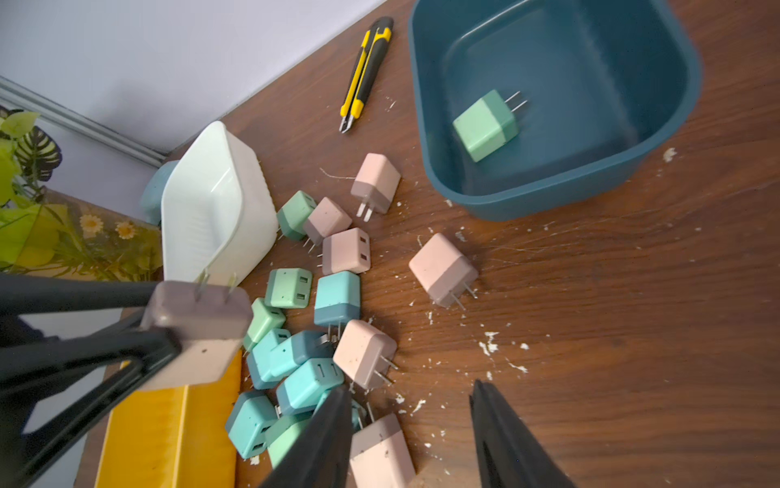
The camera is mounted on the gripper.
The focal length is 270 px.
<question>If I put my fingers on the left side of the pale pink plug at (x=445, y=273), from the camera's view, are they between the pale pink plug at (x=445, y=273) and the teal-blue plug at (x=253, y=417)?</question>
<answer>yes</answer>
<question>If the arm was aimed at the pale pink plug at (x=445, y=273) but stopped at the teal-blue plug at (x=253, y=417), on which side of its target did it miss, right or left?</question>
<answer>left</answer>
